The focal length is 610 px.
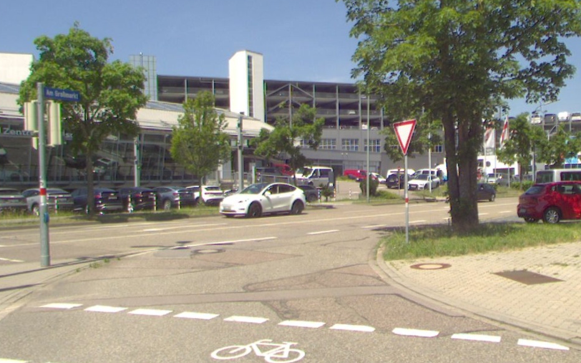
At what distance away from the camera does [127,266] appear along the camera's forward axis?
12568mm

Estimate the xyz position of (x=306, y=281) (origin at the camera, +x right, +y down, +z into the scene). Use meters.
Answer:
(0.29, 1.59, 10.13)

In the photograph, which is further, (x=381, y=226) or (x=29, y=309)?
(x=381, y=226)

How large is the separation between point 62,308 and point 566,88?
14150 mm

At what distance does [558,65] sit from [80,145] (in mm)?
21555

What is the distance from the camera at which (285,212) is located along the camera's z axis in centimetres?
3276

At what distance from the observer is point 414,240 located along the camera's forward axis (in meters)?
14.9

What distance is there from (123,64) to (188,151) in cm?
1109

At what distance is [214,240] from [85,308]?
9.62 m

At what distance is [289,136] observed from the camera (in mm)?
35480

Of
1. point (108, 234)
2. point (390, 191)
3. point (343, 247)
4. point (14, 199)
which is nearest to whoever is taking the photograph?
point (343, 247)

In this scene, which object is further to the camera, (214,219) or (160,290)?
(214,219)

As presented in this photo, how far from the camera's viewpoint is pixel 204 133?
36.2 metres

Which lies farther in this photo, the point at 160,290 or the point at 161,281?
the point at 161,281

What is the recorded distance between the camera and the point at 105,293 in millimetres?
9393

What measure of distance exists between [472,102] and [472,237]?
10.8 ft

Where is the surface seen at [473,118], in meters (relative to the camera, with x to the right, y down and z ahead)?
(5.03, -1.65, 16.35)

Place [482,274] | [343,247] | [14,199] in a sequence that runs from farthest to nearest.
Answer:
[14,199] > [343,247] > [482,274]

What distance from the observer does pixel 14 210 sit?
29.8 metres

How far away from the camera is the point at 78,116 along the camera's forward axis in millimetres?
26744

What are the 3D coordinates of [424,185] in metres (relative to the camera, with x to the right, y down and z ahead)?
(13.01, 0.35, 58.40)

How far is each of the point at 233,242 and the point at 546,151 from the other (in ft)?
189

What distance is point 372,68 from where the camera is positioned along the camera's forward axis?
18.9m
